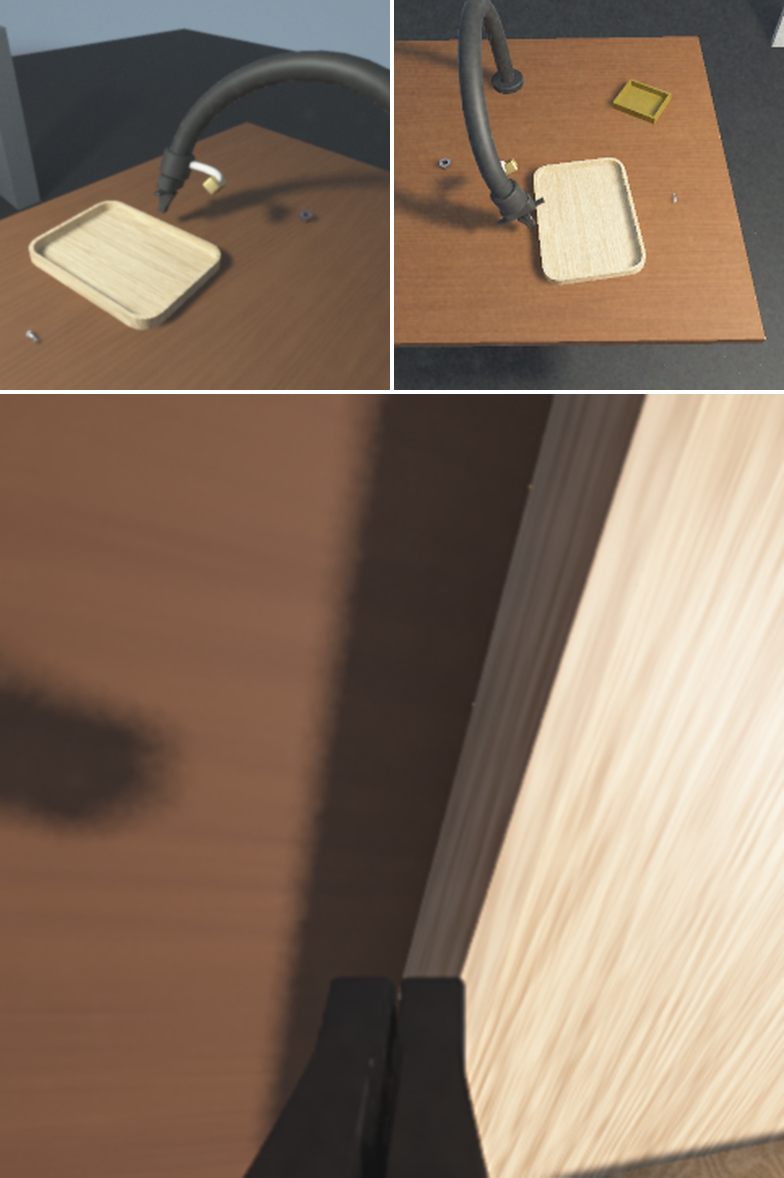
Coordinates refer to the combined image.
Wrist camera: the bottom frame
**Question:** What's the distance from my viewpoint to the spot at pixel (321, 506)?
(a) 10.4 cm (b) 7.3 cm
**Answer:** a

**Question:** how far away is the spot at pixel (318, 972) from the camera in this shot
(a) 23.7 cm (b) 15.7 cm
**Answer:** b

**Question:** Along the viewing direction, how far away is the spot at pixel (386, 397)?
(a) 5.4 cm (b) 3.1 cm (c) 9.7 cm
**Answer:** c

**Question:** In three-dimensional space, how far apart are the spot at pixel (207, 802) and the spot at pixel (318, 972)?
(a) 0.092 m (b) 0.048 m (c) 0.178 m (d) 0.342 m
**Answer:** b

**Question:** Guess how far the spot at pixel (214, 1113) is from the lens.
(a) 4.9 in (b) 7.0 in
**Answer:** b

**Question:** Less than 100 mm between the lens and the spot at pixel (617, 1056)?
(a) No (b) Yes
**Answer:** a

